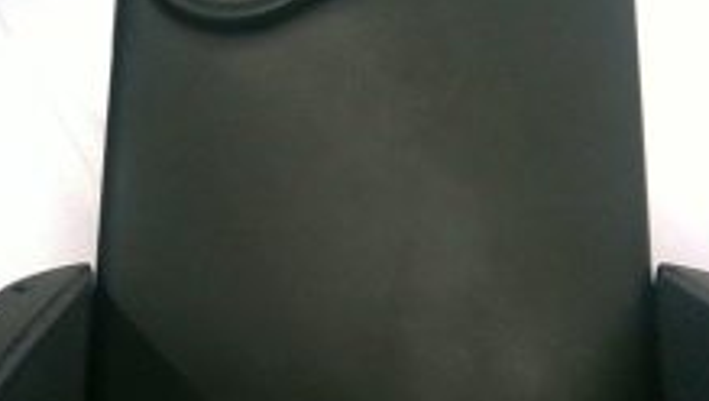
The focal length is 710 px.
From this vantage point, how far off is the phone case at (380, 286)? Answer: About 8.3 centimetres from the camera.
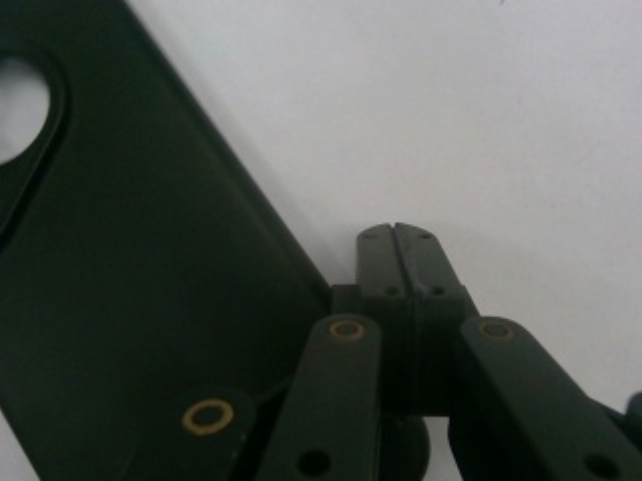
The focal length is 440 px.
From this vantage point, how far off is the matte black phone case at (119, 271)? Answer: About 9.7 centimetres from the camera.
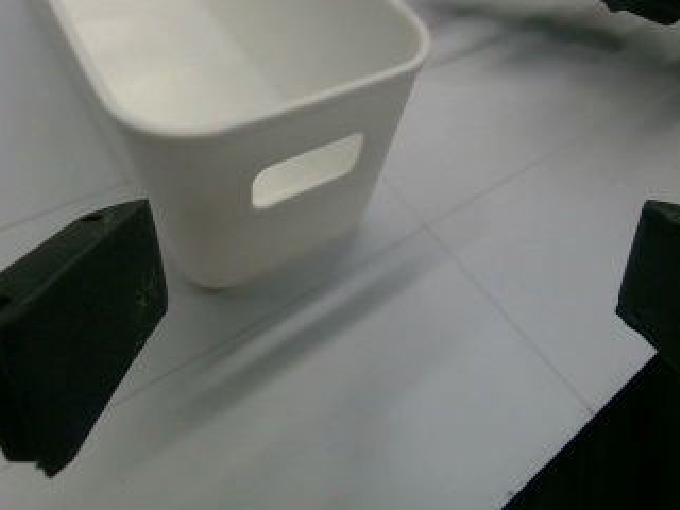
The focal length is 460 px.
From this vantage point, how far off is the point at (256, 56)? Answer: About 25.9 centimetres from the camera.
